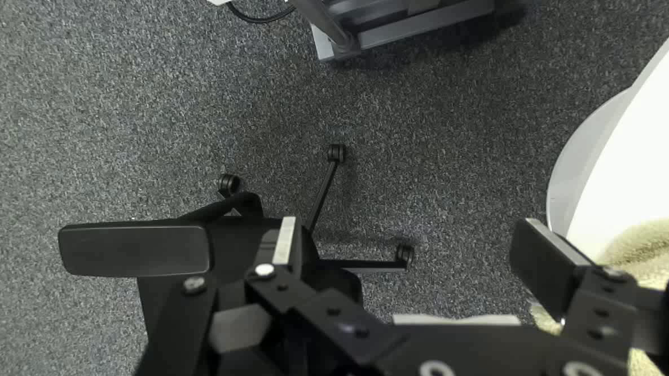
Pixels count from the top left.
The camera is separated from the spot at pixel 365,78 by 1161 millimeters.
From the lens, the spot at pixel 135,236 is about 553 millimeters away.
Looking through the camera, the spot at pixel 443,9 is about 1032 millimeters away.
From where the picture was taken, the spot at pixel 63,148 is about 1378 millimeters away.
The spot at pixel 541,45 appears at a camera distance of 1069 millimeters.
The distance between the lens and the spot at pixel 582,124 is 1092 millimeters.
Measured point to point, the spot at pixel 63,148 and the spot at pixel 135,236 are 1098 millimeters apart.
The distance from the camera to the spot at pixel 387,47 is 1132 millimeters.
